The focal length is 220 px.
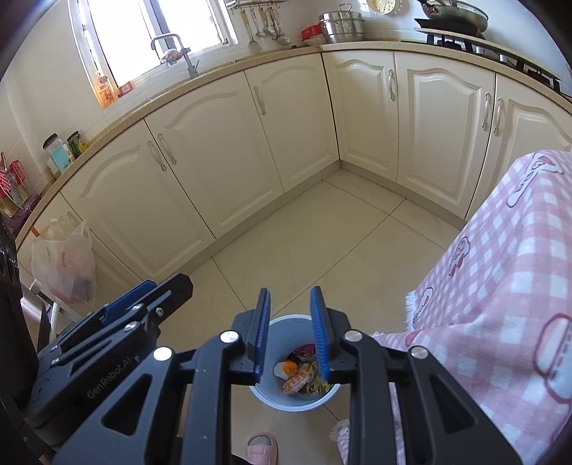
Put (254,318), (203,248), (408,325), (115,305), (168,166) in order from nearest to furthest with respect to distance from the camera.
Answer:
(254,318) < (115,305) < (408,325) < (168,166) < (203,248)

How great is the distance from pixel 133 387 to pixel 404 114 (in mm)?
1028

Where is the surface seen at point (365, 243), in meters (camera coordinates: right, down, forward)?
(0.337, 0.016, 0.929)

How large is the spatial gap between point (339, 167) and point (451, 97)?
86.8 centimetres

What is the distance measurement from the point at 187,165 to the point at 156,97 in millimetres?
302

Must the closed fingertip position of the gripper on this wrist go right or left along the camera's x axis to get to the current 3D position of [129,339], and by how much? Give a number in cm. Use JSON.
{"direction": "left", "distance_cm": 6.2}

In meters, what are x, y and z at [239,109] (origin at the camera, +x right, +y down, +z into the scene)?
(-0.197, -0.521, 0.761)

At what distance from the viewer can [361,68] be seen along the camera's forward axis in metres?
0.71

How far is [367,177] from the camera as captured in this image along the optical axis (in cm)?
119.6

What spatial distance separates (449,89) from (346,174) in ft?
2.76

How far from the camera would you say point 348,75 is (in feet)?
2.58

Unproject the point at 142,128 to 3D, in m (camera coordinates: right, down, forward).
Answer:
(-0.510, -0.386, 0.574)

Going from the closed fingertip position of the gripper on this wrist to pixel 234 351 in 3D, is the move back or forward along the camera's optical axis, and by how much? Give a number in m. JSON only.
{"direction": "back", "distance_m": 0.059}

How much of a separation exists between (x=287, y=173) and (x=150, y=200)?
677 millimetres

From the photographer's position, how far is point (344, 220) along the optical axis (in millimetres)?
1044

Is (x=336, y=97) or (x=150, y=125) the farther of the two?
(x=336, y=97)

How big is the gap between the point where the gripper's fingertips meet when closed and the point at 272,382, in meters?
0.58

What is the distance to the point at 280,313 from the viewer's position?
0.81 metres

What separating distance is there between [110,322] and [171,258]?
91.9cm

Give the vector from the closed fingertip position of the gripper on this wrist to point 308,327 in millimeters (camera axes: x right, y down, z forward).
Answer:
(52, 191, 409)

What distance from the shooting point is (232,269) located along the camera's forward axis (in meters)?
1.00

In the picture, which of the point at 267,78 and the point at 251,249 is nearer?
the point at 267,78

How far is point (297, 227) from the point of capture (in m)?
1.08

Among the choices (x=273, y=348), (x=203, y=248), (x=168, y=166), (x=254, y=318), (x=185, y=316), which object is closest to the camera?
(x=254, y=318)

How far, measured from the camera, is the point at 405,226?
36.67 inches

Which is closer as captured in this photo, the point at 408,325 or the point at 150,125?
the point at 408,325

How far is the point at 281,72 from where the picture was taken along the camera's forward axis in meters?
0.76
